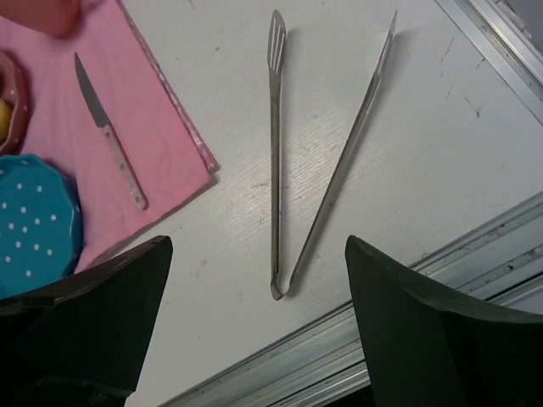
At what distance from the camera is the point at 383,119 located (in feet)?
1.00

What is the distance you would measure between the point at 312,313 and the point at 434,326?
0.26 m

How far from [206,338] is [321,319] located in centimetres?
12.6

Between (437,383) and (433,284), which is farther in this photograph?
(433,284)

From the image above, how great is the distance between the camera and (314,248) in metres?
0.32

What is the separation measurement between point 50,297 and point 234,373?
301 millimetres

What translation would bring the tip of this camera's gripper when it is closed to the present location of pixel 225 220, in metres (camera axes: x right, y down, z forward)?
(-0.042, -0.004, 0.200)

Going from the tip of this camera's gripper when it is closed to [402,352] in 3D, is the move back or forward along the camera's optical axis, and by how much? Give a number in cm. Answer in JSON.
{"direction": "back", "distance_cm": 6.1}

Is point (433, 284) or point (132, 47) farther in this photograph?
point (132, 47)

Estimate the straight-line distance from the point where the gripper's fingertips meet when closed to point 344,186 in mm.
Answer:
184

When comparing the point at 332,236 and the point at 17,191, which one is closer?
the point at 332,236

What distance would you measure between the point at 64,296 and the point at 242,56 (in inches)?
12.85

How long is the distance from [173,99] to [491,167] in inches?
12.67

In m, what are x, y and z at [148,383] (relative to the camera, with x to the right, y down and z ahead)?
(-0.138, 0.197, 0.370)

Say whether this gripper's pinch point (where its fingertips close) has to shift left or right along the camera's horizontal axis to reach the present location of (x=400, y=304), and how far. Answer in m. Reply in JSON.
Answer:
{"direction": "right", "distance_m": 0.041}

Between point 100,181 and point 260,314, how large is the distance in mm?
247

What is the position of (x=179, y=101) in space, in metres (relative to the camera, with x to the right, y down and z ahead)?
(-0.103, -0.120, 0.371)

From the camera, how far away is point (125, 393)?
0.11 metres

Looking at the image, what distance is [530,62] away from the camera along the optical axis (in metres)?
0.27

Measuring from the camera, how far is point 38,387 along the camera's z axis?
69 mm

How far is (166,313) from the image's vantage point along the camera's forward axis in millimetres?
367

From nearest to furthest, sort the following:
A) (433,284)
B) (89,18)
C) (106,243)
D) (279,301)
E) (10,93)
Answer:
(433,284) < (279,301) < (106,243) < (89,18) < (10,93)

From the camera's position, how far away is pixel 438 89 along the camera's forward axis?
0.29 metres

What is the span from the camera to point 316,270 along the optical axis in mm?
319

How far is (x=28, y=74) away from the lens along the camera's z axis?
1.457ft

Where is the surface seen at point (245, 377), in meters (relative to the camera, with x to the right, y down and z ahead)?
(-0.027, 0.173, 0.338)

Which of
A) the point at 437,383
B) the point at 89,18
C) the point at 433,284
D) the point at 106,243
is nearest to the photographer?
the point at 437,383
